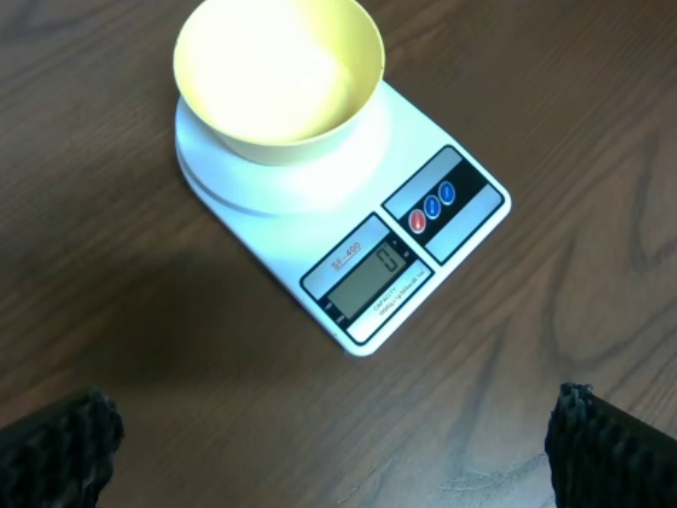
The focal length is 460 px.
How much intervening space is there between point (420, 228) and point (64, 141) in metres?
0.264

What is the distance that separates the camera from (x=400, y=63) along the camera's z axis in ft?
1.196

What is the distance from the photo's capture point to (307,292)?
28.1cm

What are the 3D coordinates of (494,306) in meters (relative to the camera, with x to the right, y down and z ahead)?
(0.101, 0.034, 0.301)

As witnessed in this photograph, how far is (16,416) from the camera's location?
273 mm

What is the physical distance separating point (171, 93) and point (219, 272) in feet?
0.495

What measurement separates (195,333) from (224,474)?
0.085 metres

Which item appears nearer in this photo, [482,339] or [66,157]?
[482,339]

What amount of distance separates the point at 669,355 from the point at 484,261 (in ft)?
0.425

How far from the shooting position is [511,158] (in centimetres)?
33.8

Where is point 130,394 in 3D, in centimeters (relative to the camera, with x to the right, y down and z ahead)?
(-12.6, 8.5, 27.8)

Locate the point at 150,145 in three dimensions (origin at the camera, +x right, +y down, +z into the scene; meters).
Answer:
(-0.138, -0.079, 0.336)

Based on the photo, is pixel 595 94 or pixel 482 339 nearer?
pixel 482 339

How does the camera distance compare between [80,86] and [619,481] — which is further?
[80,86]

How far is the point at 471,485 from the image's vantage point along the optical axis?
0.870 feet

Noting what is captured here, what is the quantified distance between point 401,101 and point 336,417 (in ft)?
0.708

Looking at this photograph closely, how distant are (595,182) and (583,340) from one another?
0.384ft

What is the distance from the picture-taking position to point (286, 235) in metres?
0.290

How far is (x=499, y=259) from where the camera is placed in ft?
1.022

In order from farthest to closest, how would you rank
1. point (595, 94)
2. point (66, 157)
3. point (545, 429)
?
point (595, 94), point (66, 157), point (545, 429)

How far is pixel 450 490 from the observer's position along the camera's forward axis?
0.264m

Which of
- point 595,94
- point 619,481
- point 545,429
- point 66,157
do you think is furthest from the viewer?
point 595,94

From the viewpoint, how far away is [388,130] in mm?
313
